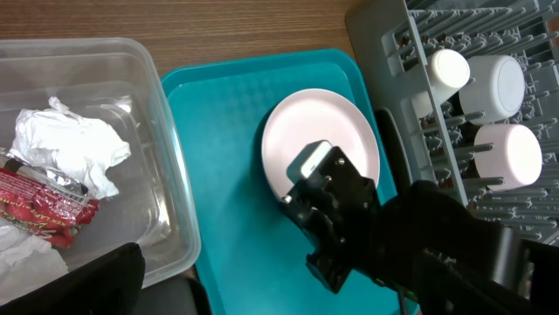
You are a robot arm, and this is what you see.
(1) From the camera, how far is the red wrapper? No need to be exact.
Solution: Around 23 centimetres.
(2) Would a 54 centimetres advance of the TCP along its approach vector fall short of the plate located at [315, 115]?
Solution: No.
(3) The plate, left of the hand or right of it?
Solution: Right, I think.
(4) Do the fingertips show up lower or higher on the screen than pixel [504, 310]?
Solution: In the photo, the fingertips appear higher than pixel [504, 310].
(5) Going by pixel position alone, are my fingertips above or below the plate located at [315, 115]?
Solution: In the camera image, the fingertips are below the plate located at [315, 115].
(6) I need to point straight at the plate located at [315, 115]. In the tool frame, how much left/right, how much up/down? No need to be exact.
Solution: The gripper should go 5 centimetres to the right and 5 centimetres down.
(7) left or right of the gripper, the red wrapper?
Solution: Easy: left.
